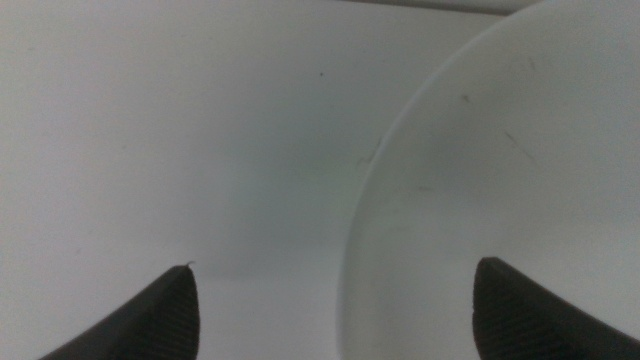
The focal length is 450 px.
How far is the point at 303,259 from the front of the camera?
0.16 meters

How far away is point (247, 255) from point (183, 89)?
63 millimetres

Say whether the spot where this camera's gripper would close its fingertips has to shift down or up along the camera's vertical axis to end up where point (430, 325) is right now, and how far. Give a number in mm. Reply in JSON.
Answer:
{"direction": "down", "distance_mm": 19}

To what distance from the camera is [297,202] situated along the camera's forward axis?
0.16 metres

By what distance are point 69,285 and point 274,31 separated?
11.2 cm

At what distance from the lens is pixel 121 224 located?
6.08 inches

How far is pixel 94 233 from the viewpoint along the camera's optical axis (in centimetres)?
15.3

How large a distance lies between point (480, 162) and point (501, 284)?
0.07 metres

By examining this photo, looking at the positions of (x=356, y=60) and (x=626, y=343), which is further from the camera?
(x=356, y=60)

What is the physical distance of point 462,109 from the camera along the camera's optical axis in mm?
166

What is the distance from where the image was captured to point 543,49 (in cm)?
16.1

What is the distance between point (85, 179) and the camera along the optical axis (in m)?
0.15

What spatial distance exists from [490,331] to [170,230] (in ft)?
0.34

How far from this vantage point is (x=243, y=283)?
0.15 metres

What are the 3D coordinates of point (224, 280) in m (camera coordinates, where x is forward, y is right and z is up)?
(0.155, -0.032, -0.034)

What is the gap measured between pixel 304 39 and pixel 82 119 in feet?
0.27

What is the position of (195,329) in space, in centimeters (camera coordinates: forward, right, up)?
(11.7, -3.2, -3.8)

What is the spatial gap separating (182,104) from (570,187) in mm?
143

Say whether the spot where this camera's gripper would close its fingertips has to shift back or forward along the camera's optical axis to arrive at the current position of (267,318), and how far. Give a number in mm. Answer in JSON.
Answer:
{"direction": "forward", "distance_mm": 35}

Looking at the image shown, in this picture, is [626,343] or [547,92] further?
[547,92]

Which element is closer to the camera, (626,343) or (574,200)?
(626,343)

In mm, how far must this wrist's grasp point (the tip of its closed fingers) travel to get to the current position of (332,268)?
38

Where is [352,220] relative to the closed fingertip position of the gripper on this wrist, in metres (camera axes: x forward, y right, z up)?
(0.040, 0.008, 0.017)

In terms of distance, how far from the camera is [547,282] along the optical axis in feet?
0.53

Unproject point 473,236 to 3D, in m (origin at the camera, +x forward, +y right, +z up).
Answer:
(0.161, 0.055, -0.020)
